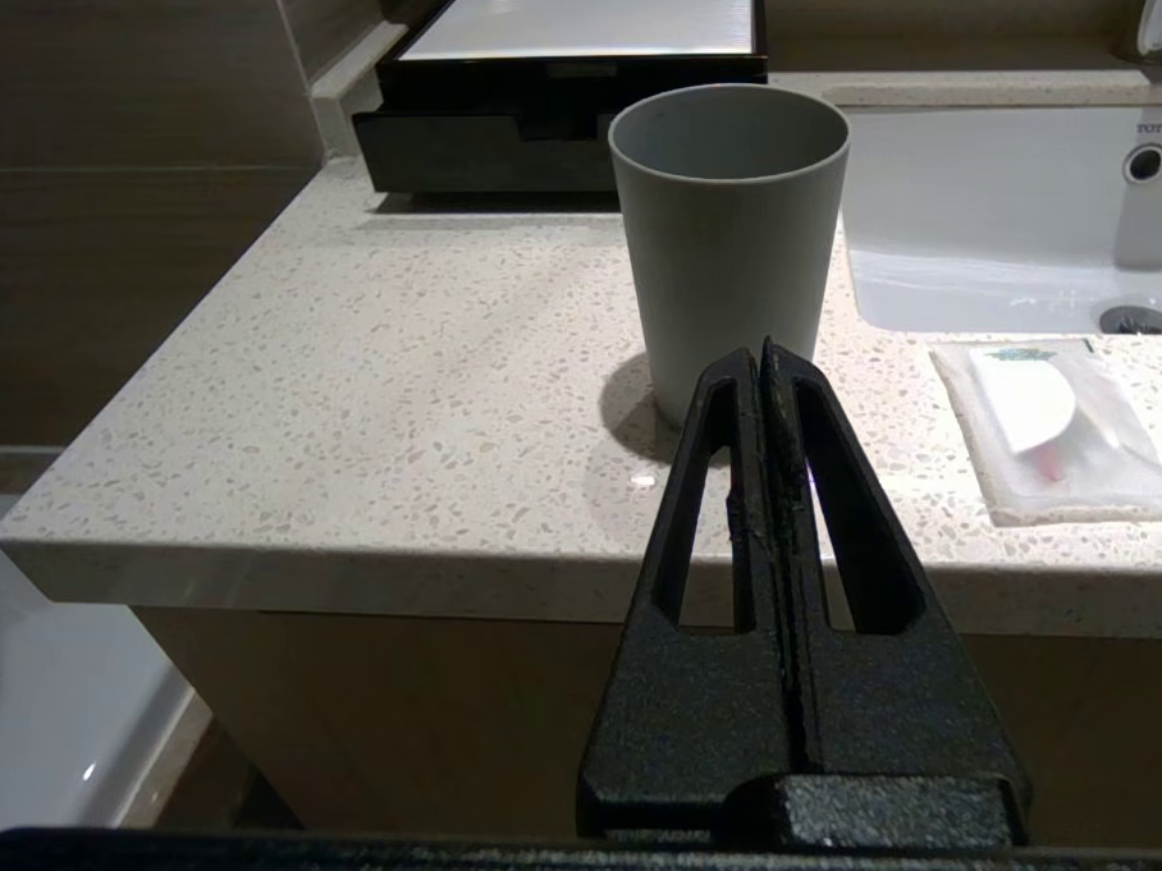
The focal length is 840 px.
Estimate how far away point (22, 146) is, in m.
0.525
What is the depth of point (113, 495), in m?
0.306
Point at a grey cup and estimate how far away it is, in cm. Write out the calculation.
Position in the image: (728, 232)
Opposite edges: (631, 266), (834, 230)
Size in the image = √((834 − 631)² + (266 − 230)²) = 206 px
Actual size ≈ 6.5 cm
Distance from the camera = focal length × actual size / size in the image = 840 × 6.5 / 206 = 26.5 cm
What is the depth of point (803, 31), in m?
0.656
